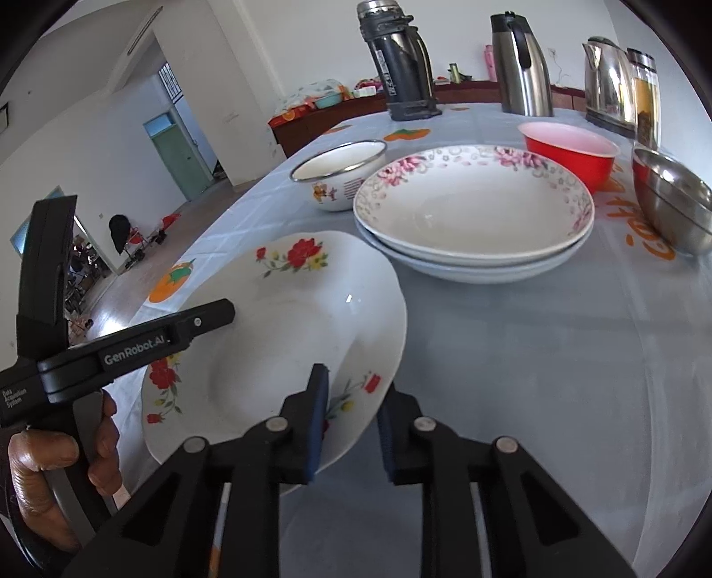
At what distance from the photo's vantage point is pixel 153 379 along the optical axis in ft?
0.47

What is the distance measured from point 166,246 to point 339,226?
423.0 cm

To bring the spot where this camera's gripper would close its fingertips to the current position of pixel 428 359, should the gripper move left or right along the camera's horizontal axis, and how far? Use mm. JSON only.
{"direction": "right", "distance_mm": 39}

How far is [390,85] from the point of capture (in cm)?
45.9

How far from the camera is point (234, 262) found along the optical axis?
198mm

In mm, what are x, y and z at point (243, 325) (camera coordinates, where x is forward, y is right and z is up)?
(183, -74, -15)

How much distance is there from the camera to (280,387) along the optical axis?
0.15 metres

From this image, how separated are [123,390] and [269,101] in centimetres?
331.9

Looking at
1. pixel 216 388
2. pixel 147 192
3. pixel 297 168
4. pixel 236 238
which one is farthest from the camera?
pixel 147 192

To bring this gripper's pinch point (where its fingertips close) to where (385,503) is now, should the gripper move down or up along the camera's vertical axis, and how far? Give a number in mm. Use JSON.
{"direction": "down", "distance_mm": 45}

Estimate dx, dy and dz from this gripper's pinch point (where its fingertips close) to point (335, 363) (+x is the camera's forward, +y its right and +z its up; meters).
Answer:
(0.012, -0.008, 0.005)

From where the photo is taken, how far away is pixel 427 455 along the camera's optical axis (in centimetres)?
6.6

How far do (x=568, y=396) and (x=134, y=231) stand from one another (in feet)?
18.13

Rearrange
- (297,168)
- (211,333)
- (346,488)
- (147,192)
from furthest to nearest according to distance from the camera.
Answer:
(147,192)
(297,168)
(211,333)
(346,488)

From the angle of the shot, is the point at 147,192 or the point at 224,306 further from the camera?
the point at 147,192

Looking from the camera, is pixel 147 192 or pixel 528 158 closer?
pixel 528 158

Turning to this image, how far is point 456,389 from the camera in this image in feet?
0.37

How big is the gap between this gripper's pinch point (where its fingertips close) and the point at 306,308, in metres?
0.06

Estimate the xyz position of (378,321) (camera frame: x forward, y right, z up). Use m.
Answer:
(0.129, 0.014, -0.008)

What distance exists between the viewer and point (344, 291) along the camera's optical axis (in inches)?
6.43

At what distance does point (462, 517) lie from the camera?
4.2cm

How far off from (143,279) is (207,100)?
257.8cm

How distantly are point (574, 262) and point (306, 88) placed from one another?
2.94 meters

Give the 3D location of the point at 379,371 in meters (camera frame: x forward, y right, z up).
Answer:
(0.105, 0.012, -0.026)

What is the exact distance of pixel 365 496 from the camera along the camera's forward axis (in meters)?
0.09

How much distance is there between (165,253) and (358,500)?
13.482ft

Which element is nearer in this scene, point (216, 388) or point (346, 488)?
point (346, 488)
